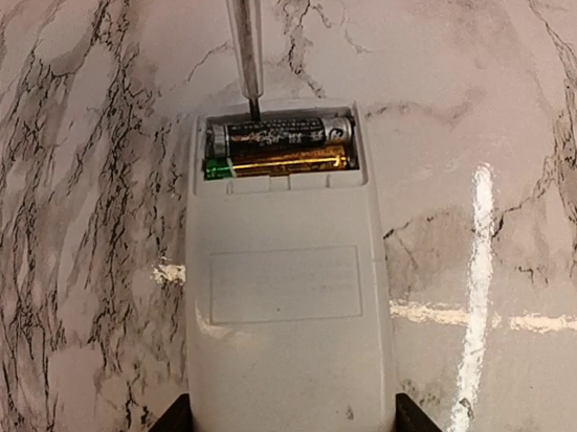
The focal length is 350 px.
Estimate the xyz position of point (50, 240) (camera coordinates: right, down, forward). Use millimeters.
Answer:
(-96, 9, 121)

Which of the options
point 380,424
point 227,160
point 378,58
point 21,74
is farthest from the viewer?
point 21,74

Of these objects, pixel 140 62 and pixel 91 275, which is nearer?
pixel 91 275

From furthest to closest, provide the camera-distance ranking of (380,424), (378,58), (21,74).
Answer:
(21,74) → (378,58) → (380,424)

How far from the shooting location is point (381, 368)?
3.10 inches

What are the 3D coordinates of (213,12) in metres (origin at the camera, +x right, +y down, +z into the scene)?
(-0.034, -0.093, 0.140)

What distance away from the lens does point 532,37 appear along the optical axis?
0.395ft

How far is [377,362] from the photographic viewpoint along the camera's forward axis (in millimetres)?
79

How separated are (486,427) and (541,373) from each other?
0.026 metres

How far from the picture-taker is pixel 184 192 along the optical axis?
0.118m

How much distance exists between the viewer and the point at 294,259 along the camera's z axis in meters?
0.089

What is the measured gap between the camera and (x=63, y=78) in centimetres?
14.3

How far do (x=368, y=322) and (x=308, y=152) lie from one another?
5.1 centimetres

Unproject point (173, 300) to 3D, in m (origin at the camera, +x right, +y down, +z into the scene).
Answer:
(-0.038, 0.028, 0.109)

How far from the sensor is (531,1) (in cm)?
12.6

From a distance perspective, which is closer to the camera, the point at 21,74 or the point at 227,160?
the point at 227,160

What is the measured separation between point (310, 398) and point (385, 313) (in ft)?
0.093

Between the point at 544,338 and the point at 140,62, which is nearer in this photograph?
the point at 544,338

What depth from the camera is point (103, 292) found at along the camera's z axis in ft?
0.371

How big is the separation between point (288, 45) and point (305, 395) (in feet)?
0.403

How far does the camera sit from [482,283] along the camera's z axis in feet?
0.326

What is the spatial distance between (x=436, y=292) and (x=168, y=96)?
0.396 ft

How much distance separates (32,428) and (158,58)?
0.552 feet
